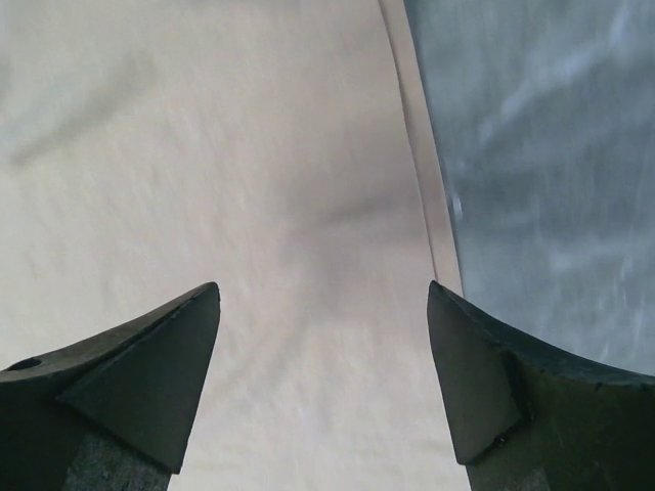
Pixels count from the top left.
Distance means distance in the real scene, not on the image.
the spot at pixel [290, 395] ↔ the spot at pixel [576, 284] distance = 156 mm
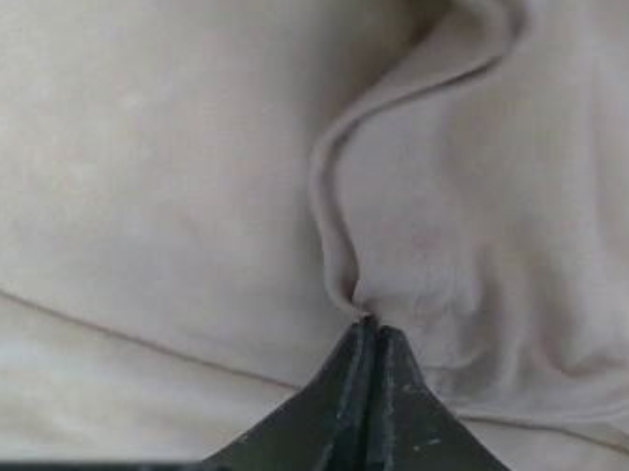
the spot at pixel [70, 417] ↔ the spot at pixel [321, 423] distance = 97 mm
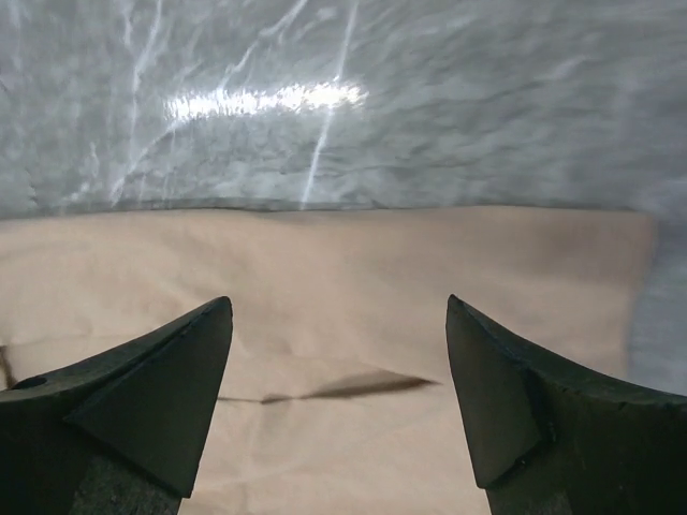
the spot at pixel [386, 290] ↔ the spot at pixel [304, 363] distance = 70 mm
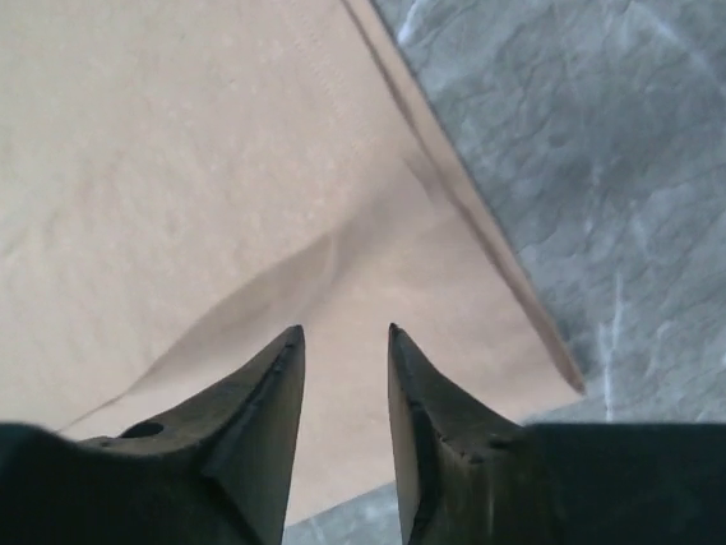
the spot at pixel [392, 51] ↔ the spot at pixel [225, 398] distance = 144 mm
